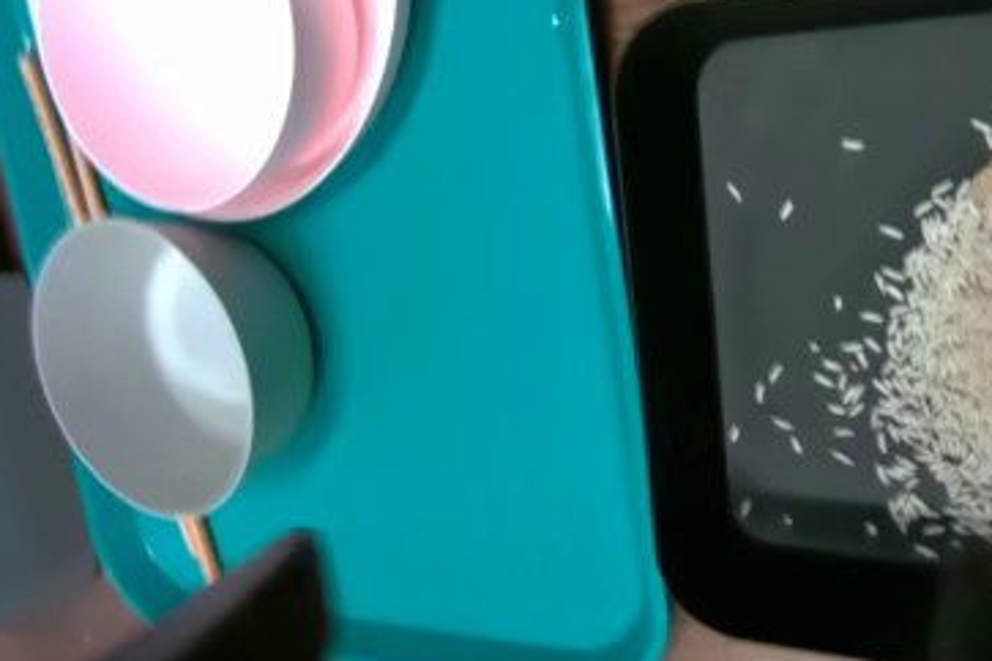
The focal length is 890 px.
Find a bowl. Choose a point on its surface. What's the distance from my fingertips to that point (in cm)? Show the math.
Where the fingertips would meet: pixel (629, 581), depth ≈ 9.5 cm
Bowl: pixel (176, 356), depth ≈ 38.7 cm
Forward = object depth - fingertip depth = 38.7 - 9.5 = 29.2 cm
Right of the fingertips ≈ -20.0 cm
Down from the fingertips ≈ 0.9 cm
Distance = √(forward² + right² + down²) = √(29.2² + (-20.0)² + 0.9²) = 35.4 cm
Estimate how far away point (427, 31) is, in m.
0.316
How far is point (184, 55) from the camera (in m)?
0.349
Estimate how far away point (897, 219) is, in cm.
26.1
